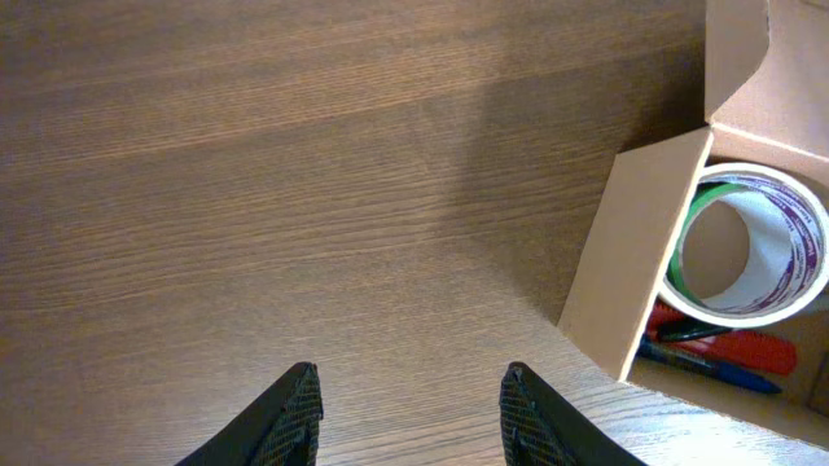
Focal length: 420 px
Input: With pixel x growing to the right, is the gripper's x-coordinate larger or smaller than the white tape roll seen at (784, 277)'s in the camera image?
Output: Smaller.
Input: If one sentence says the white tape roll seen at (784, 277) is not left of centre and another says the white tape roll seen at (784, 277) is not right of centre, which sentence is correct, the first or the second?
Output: The first.
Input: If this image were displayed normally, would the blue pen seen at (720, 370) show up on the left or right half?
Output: Right.
